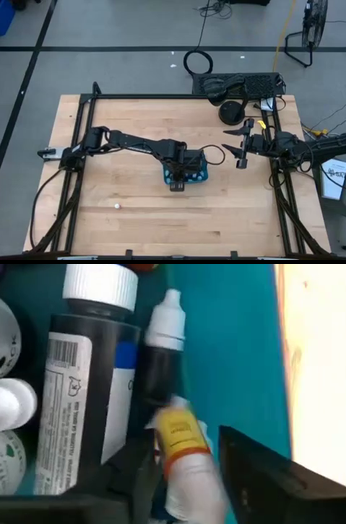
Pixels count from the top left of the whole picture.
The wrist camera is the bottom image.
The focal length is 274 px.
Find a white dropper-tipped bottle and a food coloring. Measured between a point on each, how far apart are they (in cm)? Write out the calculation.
White dropper-tipped bottle: at (3, 403), depth ≈ 8.8 cm
Food coloring: at (178, 438), depth ≈ 9.5 cm
Difference across the image ≈ 5.8 cm
Depth difference = 9.5 − 8.8 = 0.7 cm
Distance = √(difference across the image² + depth difference²) = √(5.8² + 0.7²) = 5.8 cm
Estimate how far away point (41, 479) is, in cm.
9.2
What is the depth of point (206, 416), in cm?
12.6
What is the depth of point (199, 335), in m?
0.118
